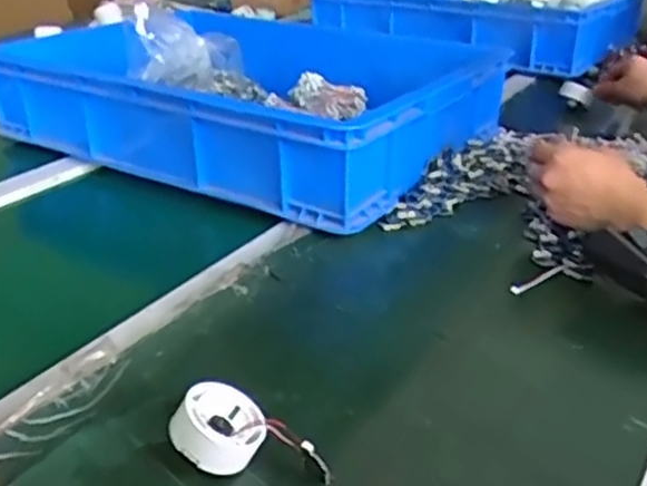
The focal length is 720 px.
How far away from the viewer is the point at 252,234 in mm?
788

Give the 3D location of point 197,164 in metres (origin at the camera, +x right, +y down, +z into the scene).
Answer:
(-0.138, -0.086, 0.794)

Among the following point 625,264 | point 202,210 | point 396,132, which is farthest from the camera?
point 202,210

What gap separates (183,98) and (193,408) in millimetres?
410

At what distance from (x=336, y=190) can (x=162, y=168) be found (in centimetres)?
24.0

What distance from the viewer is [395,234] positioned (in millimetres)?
741

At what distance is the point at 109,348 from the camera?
1.713 feet

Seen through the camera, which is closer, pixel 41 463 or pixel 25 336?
pixel 41 463

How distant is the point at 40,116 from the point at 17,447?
1.877 feet

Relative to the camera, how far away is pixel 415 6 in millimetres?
1359

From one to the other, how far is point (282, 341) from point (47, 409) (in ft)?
0.602

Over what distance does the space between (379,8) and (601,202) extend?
2.865ft

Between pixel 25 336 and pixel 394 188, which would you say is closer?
pixel 394 188

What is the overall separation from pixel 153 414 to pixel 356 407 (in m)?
0.141

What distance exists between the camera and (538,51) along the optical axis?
125.7 centimetres

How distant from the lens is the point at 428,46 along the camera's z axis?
1.002 meters

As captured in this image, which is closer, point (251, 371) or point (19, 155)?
point (251, 371)

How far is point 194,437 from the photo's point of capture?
0.429 meters

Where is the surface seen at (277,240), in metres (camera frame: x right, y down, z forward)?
(-0.045, -0.003, 0.708)

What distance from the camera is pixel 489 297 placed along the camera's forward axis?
2.069ft

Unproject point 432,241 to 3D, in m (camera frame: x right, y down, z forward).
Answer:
(0.110, -0.002, 0.722)

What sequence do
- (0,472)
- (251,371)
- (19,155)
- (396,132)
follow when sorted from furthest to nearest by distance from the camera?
(19,155) > (396,132) > (251,371) > (0,472)

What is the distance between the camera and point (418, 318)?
606mm
